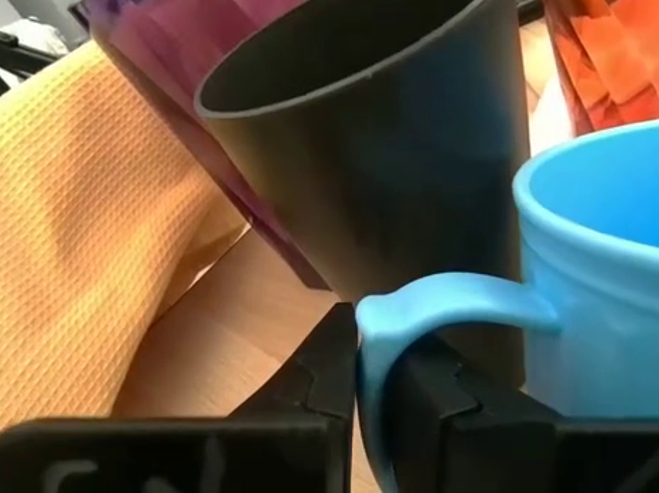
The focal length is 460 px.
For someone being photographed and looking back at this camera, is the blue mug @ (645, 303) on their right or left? left
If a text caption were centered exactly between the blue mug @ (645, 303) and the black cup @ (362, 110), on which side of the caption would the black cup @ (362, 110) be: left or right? left
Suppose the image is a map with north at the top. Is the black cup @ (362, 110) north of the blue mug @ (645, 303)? yes
